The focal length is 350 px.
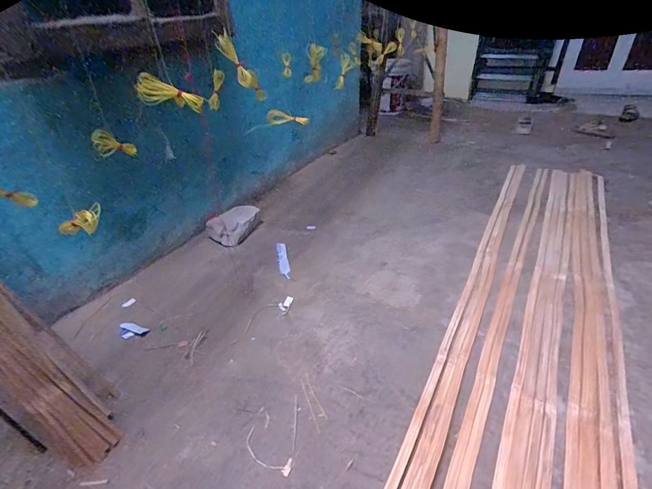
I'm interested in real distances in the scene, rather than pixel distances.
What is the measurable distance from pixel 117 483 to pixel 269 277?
611 mm

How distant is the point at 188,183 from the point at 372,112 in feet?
4.527

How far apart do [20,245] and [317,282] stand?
2.474ft

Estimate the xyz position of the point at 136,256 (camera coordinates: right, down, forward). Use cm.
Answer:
(-63.7, 4.2, 116.0)

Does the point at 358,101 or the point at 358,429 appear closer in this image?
the point at 358,429

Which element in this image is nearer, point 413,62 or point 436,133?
point 436,133

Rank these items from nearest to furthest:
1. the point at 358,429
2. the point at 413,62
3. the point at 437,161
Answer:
the point at 358,429
the point at 437,161
the point at 413,62

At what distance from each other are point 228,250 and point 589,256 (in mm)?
1182

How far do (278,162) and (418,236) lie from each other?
71.9cm

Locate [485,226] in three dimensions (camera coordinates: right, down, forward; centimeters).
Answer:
(59.9, -6.8, 129.5)

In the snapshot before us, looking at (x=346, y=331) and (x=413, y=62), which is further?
(x=413, y=62)

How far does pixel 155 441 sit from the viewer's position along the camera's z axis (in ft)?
2.317

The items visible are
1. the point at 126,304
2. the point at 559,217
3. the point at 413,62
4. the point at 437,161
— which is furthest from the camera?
the point at 413,62

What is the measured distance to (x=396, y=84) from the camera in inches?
96.18

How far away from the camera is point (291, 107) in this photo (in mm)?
1454

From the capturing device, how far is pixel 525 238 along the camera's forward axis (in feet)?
3.984

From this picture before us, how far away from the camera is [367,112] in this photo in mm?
2142

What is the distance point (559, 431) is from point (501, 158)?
4.987 feet

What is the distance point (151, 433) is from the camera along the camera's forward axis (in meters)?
0.719

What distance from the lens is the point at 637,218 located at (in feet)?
4.110

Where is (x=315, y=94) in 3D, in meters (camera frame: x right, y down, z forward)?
(-0.049, -0.675, 1.560)

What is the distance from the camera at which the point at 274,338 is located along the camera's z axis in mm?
905

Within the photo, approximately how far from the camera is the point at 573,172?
162.5 centimetres
